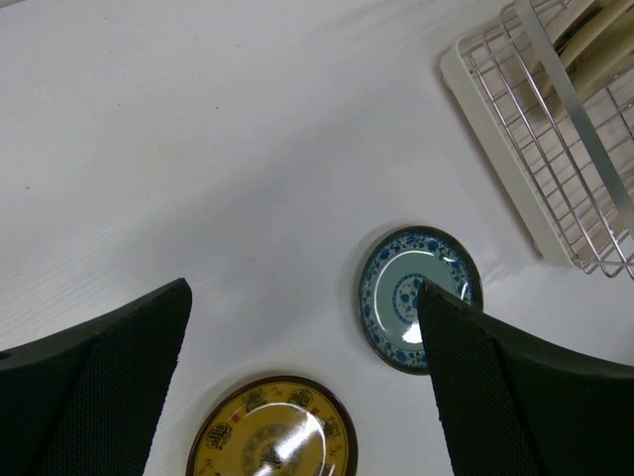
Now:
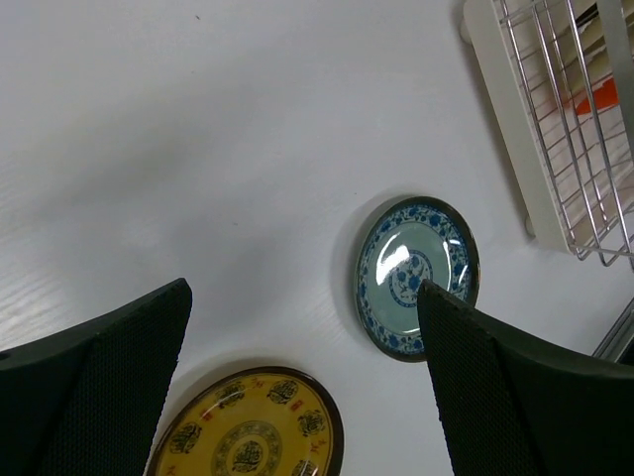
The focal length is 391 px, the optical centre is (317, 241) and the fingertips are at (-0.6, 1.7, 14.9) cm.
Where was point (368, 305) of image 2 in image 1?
[373, 324]
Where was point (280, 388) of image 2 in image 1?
[297, 396]
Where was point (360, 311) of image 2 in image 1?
[364, 329]
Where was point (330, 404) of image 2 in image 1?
[343, 411]
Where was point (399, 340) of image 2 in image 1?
[407, 355]
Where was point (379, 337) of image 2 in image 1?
[386, 352]
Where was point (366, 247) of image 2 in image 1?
[366, 273]
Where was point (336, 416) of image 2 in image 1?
[349, 423]
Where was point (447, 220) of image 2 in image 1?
[445, 245]
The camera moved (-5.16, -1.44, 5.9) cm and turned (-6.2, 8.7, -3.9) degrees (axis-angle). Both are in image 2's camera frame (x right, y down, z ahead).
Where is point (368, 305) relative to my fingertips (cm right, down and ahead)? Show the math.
Match in image 1: (373, 324)
Lens distortion: small
Corrected for the turn = (373, 324) rotated by (6.2, -8.7, 3.9) degrees = (309, 282)
Disparity in x = 309 - 368 = -59 px
Pixels from centre = 309 - 317 = -8 px
Depth = (focal length * move right - pixels from centre * move ahead) / disparity = (391 * (-5.16) - (-8) * 5.9) / (-59) = (-2017.56 - (-47.2)) / (-59) = -1970.36 / (-59) = 33.4 cm
Right of the camera = (x - centre x) * depth / focal length = (368 - 317) * 33.4 / 391 = 4.4 cm
Down from the camera = (y - centre y) * depth / focal length = (305 - 241) * 33.4 / 391 = 5.5 cm
Offset = (right, down, depth) - fingertips = (4.4, 5.5, 33.4) - (-0.6, 1.7, 14.9) = (5.0, 3.8, 18.5) cm
Between the fingers? no
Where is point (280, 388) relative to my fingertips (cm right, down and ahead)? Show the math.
Match in image 1: (297, 396)
Lens distortion: small
Corrected for the turn = (297, 396) rotated by (6.2, -8.7, 3.9) degrees = (229, 348)
Disparity in x = 229 - 280 = -51 px
Pixels from centre = 229 - 317 = -88 px
Depth = (focal length * move right - pixels from centre * move ahead) / disparity = (391 * (-5.16) - (-88) * 5.9) / (-51) = (-2017.56 - (-519.2)) / (-51) = -1498.36 / (-51) = 29.4 cm
Right of the camera = (x - centre x) * depth / focal length = (280 - 317) * 29.4 / 391 = -2.8 cm
Down from the camera = (y - centre y) * depth / focal length = (388 - 241) * 29.4 / 391 = 11.1 cm
Offset = (right, down, depth) - fingertips = (-2.8, 11.1, 29.4) - (-0.6, 1.7, 14.9) = (-2.2, 9.4, 14.5) cm
Between the fingers? no
